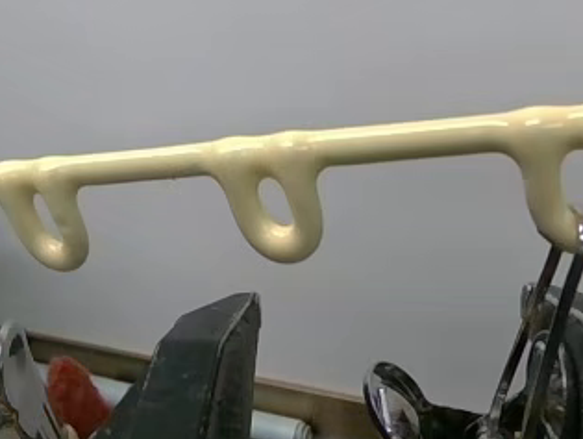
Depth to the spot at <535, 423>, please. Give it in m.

0.100

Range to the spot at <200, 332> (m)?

0.085

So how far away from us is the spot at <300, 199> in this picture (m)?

0.110

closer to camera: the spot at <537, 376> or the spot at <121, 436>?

spot at <121, 436>

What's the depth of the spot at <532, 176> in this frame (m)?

0.095

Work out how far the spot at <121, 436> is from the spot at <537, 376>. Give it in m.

0.058

